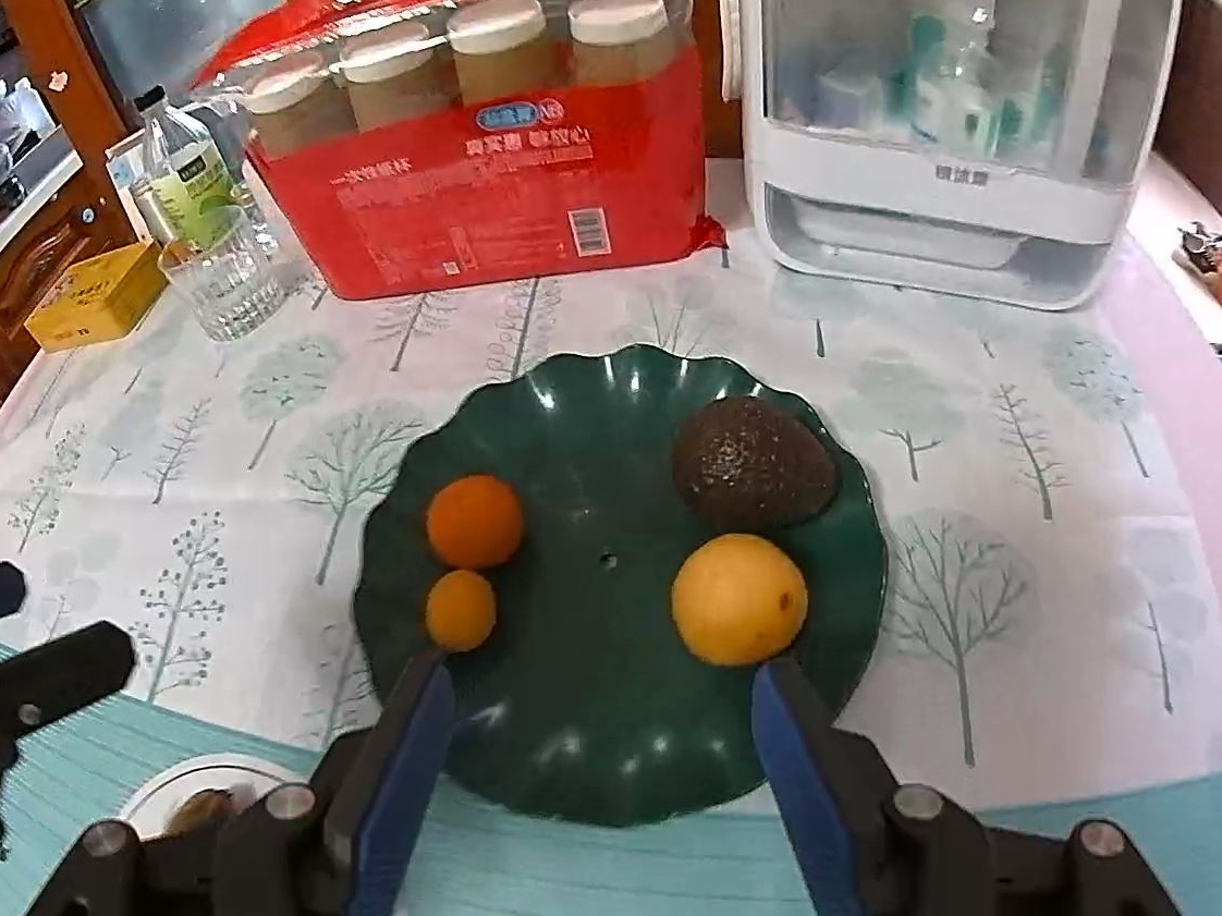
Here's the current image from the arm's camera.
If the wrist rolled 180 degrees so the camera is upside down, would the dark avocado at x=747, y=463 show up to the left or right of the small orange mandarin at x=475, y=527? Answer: Left.
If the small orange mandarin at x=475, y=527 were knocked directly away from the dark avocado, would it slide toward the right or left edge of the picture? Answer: Left.
